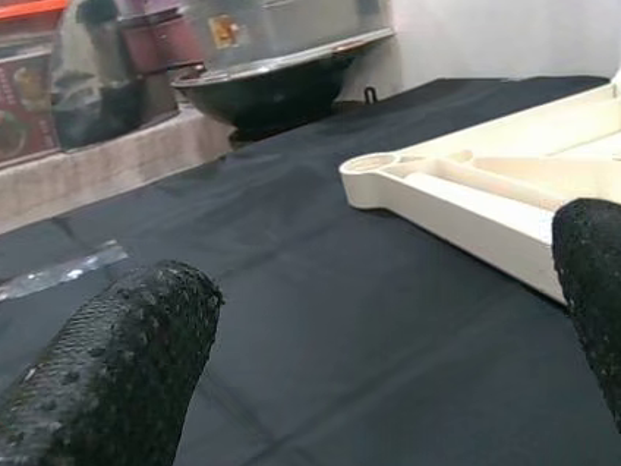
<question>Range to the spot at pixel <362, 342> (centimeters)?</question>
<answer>33.2 centimeters</answer>
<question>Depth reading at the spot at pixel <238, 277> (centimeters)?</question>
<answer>44.6 centimeters</answer>
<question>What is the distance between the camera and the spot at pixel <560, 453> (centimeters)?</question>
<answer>22.8 centimeters</answer>
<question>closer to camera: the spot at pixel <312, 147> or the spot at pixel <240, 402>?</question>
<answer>the spot at pixel <240, 402></answer>
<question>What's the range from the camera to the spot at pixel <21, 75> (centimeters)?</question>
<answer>114.2 centimeters</answer>
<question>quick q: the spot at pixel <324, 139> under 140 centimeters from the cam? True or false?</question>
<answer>true</answer>
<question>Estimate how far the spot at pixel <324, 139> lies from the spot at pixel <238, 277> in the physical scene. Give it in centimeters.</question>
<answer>36.0 centimeters</answer>
